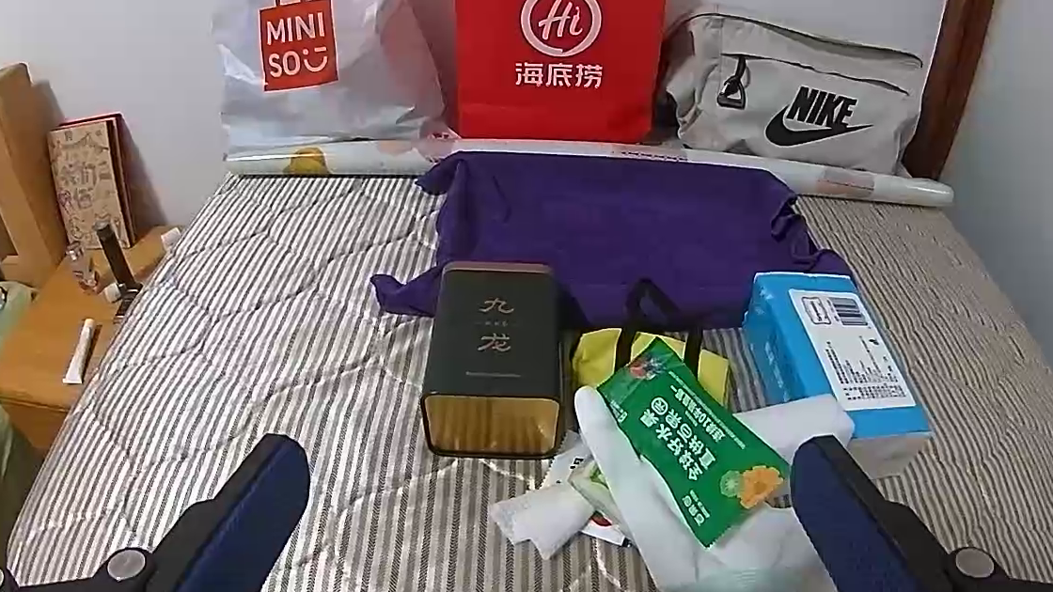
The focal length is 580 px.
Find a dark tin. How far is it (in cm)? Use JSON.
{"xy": [494, 356], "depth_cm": 33.1}
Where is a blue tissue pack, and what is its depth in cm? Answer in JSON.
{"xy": [835, 356], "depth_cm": 35.0}
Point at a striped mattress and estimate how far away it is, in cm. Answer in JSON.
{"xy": [261, 375], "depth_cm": 38.2}
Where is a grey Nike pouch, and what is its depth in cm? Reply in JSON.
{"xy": [797, 93], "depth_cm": 60.3}
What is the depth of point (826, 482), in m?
0.093
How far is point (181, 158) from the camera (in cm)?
74.9
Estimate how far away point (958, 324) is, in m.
0.476
